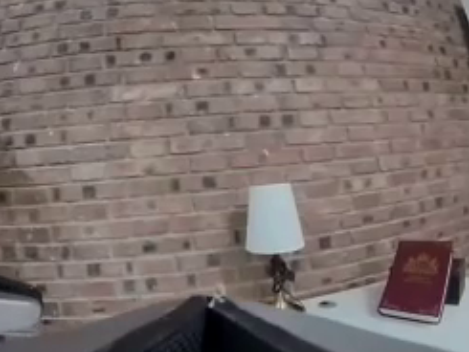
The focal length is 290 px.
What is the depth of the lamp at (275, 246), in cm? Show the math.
Actual size ≈ 14.3 cm
Endpoints: (247, 246), (303, 246)
Size in the image = 303 - 247 = 56 px
Depth = focal length × actual size / size in the image = 290 × 14.3 / 56 = 74.1 cm
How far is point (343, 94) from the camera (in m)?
0.959
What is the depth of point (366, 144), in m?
0.948
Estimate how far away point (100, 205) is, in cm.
82.7
